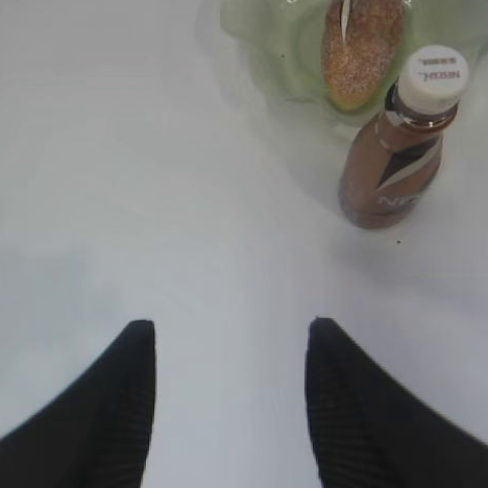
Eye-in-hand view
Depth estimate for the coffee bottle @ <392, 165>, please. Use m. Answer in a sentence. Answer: The coffee bottle @ <392, 165> has a depth from the camera of 0.309 m.
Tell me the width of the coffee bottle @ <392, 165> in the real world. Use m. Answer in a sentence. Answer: The coffee bottle @ <392, 165> measures 0.046 m across.
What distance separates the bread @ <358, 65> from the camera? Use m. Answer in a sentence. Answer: Measured from the camera, the bread @ <358, 65> is 0.394 m away.
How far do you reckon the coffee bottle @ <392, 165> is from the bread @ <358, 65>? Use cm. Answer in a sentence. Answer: A string stretched from the coffee bottle @ <392, 165> to the bread @ <358, 65> would measure 12.0 cm.
